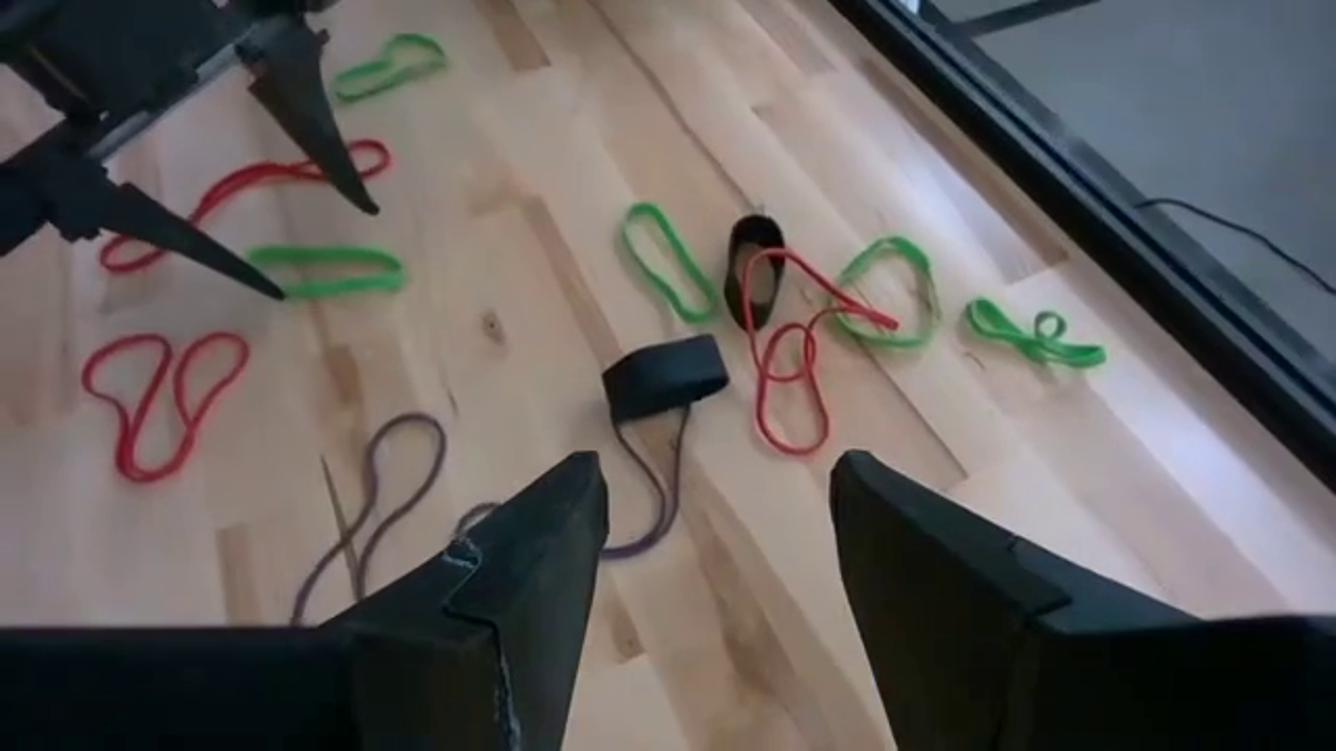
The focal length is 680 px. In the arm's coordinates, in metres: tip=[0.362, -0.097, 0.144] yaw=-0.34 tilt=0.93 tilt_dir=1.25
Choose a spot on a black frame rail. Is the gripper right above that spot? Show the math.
Black frame rail: at (1245, 345)
Spot straight below the gripper: (702, 659)
Gap right in the picture ≈ 0.231 m
Gap up in the picture ≈ 0.119 m
Picture right, in the arm's axes = (cos(yaw), sin(yaw)) = (cos(-0.34), sin(-0.34)) = (0.943, -0.333)
Picture up, in the arm's axes = (-sin(yaw), cos(yaw)) = (0.333, 0.943)
Move = gap right × picture right + gap up × picture up = 0.231 × (0.943, -0.333) + 0.119 × (0.333, 0.943) = (0.257, 0.035) m
New position = tip + move = (0.362, -0.097) + (0.257, 0.035) = (0.619, -0.062) m
Distance to move = √(0.257² + 0.035²) = 0.259 m
Lined up (within 0.02 m)? 0.259 ≥ 0.02, so no
